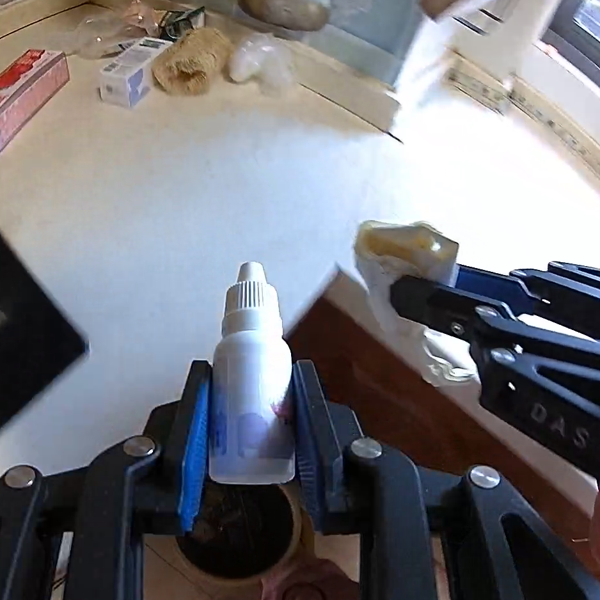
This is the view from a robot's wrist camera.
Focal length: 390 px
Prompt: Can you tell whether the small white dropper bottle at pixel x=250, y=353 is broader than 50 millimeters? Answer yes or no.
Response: No.

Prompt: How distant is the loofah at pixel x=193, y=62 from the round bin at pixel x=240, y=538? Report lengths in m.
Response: About 0.904 meters.

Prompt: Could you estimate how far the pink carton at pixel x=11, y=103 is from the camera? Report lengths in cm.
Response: About 28.4 centimeters.

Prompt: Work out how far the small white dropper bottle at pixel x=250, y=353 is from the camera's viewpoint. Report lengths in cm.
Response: About 11.2 centimeters.

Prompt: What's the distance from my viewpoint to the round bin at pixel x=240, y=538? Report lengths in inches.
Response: About 29.4 inches.

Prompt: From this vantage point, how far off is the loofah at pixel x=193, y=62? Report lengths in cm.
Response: About 32.8 centimeters.

